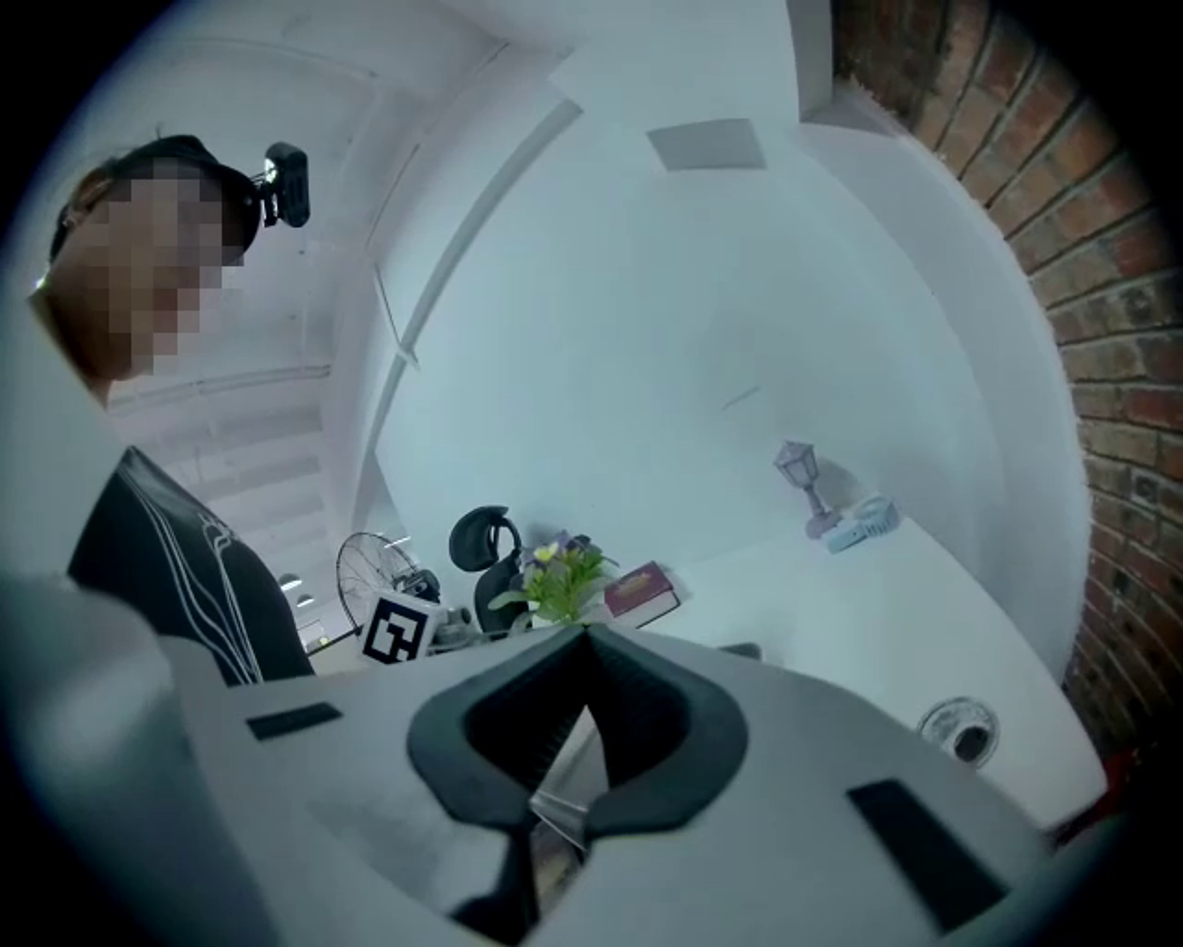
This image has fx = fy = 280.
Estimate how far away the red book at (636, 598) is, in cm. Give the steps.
Real span ~ 13.4 cm
Endpoints: (612, 612), (669, 581)
Apparent span = sqrt((669 - 612)**2 + (612 - 581)**2) = 65 px
Depth = focal length * real span / apparent span = 280 * 13.4 / 65 = 57.7 cm
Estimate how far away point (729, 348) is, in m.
0.517
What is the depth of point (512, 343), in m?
0.811
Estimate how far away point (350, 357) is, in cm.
157.2
